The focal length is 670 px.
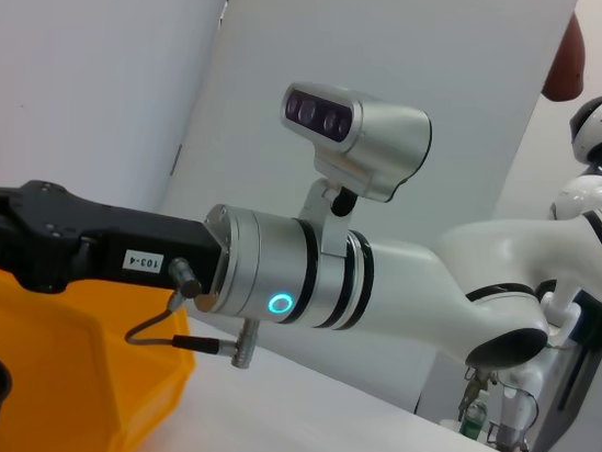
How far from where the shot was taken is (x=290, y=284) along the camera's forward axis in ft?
1.260

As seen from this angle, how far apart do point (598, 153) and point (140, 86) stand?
5.359ft

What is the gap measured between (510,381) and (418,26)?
4.124 feet

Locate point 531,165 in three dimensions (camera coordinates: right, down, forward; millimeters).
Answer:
(862, -229, 2539)

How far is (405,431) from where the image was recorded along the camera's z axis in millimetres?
724

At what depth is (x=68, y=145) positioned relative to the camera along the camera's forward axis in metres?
0.644

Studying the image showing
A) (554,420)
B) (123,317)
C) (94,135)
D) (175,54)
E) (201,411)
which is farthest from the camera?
(554,420)

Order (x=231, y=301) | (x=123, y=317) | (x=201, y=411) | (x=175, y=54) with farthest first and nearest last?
(x=175, y=54)
(x=201, y=411)
(x=123, y=317)
(x=231, y=301)

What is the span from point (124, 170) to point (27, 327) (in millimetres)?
378

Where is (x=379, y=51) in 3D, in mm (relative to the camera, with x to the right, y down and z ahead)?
(97, -216, 830)

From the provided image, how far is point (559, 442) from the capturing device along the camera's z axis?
193.0 centimetres

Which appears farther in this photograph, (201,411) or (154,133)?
(154,133)

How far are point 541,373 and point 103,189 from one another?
1.402 m

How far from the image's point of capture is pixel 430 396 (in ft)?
8.601

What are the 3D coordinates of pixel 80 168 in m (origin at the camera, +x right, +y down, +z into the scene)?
(-0.224, -0.059, 0.679)

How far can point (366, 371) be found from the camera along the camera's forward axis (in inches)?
32.76

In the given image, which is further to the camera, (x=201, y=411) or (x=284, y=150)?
(x=284, y=150)

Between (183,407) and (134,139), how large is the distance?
1.057 feet

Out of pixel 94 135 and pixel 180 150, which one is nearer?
pixel 94 135

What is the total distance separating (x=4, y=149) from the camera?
0.560m

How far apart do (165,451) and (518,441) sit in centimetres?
147.1

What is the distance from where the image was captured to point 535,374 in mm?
1769

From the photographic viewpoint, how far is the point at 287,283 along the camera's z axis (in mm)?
384
